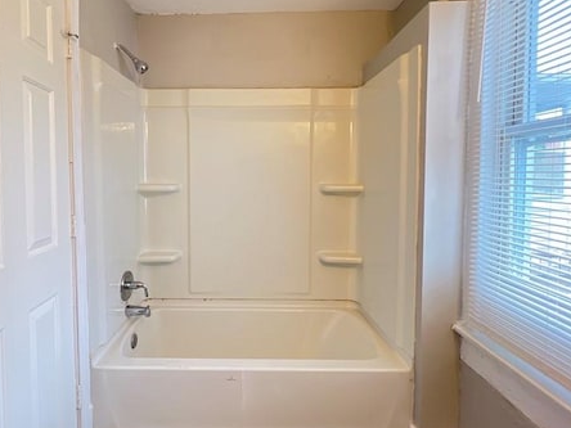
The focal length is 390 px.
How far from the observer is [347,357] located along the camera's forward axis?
7.48ft

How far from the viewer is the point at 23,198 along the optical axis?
1134mm

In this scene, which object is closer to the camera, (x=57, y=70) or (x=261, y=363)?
(x=57, y=70)

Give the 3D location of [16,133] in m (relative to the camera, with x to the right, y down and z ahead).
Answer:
(-0.80, -0.24, 1.08)

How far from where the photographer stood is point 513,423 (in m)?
1.45

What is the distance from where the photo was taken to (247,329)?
248cm

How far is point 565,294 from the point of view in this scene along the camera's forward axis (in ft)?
3.99

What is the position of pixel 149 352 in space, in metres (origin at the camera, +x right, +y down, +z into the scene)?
(-0.79, 0.80, 2.23)

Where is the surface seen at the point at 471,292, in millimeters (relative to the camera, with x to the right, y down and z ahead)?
(713, 301, 1640)

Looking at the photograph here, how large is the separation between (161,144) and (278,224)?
2.96 ft

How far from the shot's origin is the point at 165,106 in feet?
7.84

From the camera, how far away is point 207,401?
174 cm

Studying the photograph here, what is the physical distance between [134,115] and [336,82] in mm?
1258

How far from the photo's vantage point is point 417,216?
5.69 ft

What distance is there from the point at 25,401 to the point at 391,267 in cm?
158

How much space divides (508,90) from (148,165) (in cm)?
192

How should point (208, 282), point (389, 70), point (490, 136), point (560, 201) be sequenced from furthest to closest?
point (208, 282) → point (389, 70) → point (490, 136) → point (560, 201)

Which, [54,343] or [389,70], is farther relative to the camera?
[389,70]

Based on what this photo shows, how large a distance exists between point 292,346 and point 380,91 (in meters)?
1.57

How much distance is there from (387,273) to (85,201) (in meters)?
1.46

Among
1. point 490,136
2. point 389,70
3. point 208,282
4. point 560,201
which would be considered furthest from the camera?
point 208,282

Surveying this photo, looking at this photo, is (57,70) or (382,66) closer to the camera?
(57,70)

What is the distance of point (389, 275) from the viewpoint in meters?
2.02
